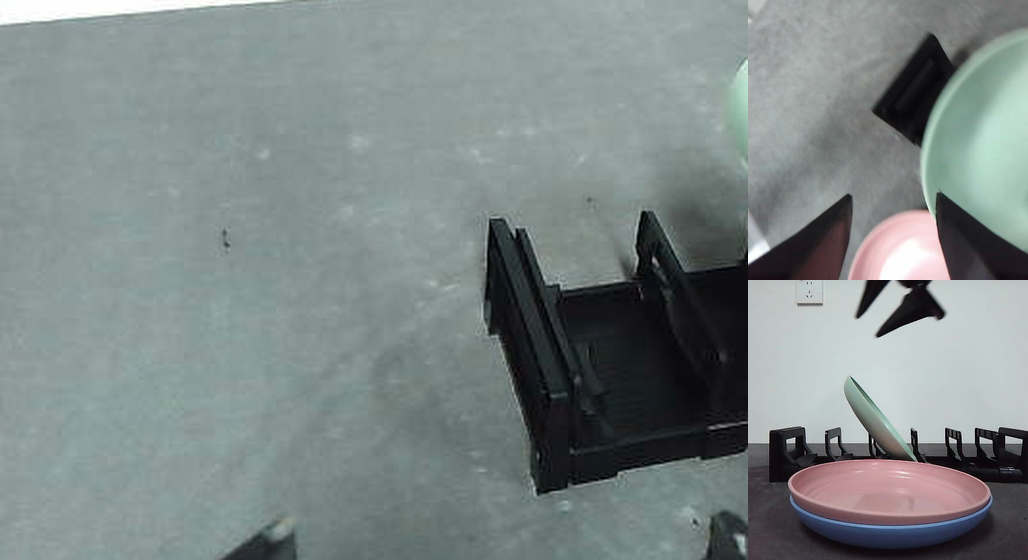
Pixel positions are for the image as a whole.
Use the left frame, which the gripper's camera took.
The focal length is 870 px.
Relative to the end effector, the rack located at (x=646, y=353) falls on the right.
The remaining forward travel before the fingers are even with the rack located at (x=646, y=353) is 13.6 inches.
